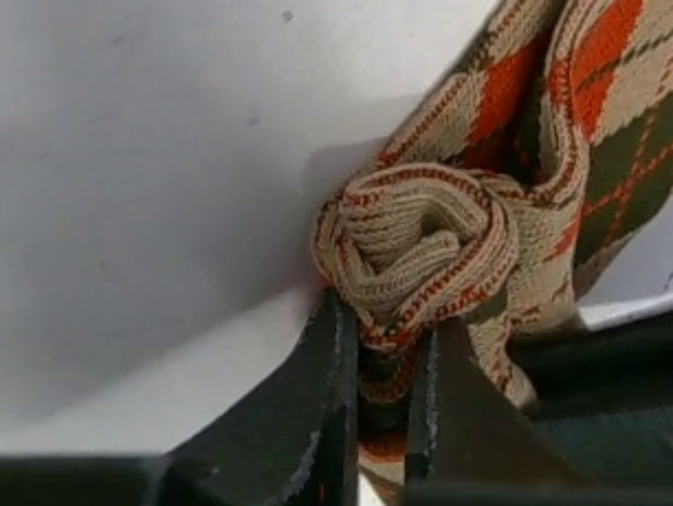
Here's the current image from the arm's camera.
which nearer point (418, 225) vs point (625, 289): point (418, 225)
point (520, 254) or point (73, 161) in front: point (73, 161)
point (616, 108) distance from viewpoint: 17.0 centimetres
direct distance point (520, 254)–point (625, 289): 9.6 centimetres
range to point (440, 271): 13.9 centimetres
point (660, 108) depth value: 17.8 centimetres
